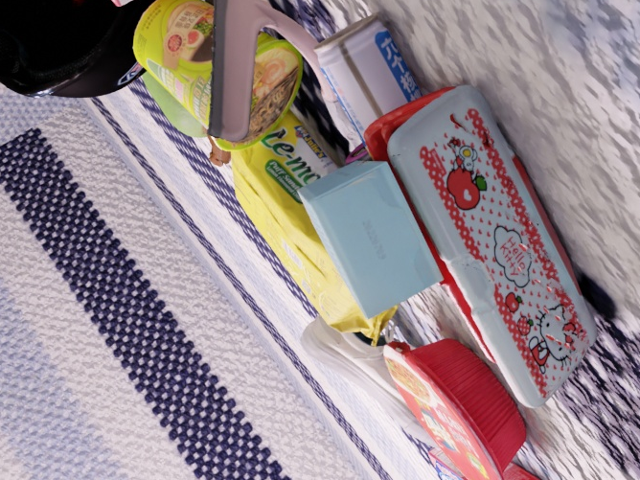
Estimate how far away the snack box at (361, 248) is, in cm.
55.7
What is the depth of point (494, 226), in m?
0.505
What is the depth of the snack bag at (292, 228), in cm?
86.7
